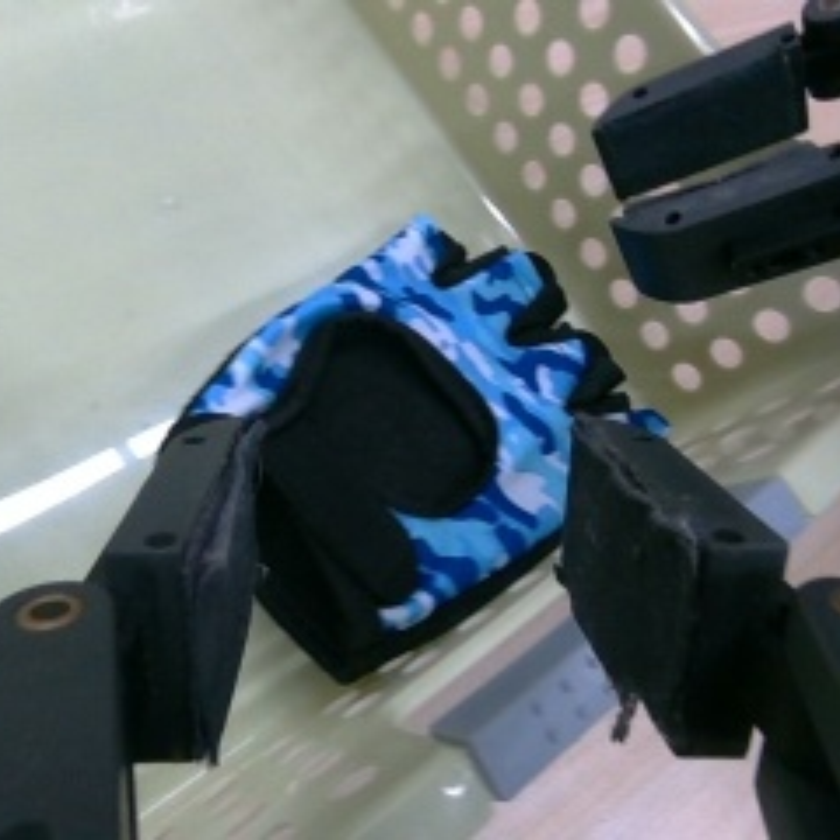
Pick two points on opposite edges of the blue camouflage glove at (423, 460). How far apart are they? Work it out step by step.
Real size ≈ 8.0 cm
Edge pixels: (308, 298), (510, 584)
Size in the image = √((510 - 308)² + (584 - 298)²) = 350 px
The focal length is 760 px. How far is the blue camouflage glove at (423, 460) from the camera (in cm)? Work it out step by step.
Distance = focal length · real size / size in the image = 760 · 8.0 / 350 = 17.4 cm
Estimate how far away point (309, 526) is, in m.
0.16
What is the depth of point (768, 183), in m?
0.13
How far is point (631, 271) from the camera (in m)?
0.15
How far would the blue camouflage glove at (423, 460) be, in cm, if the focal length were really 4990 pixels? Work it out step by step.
Distance = focal length · real size / size in the image = 4990 · 8.0 / 350 = 114.1 cm
